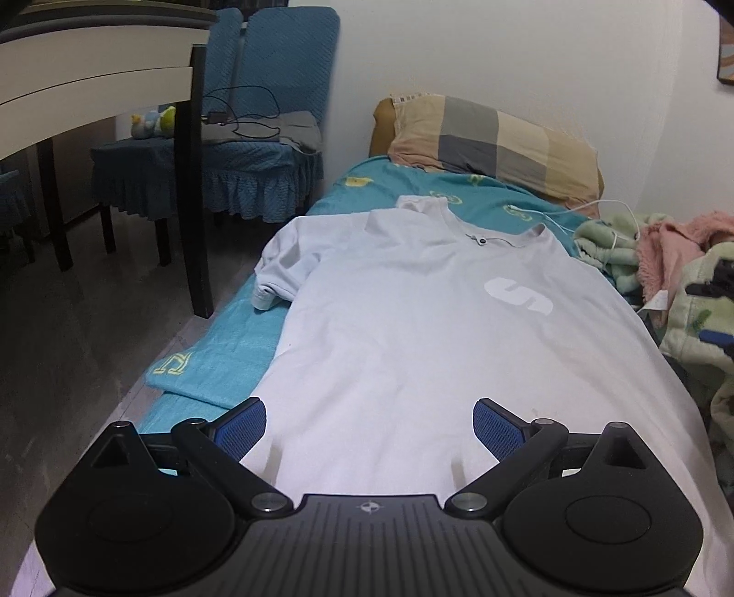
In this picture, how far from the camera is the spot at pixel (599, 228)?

Approx. 656 millimetres.

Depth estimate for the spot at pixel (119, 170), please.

Approx. 807 millimetres.

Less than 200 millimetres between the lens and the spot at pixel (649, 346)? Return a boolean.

False

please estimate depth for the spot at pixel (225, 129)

Approx. 866 millimetres.

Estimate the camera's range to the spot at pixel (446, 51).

Approx. 896 millimetres.

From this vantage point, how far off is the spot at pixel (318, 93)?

Approx. 1036 millimetres.

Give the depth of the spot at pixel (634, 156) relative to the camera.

Approx. 935 millimetres.

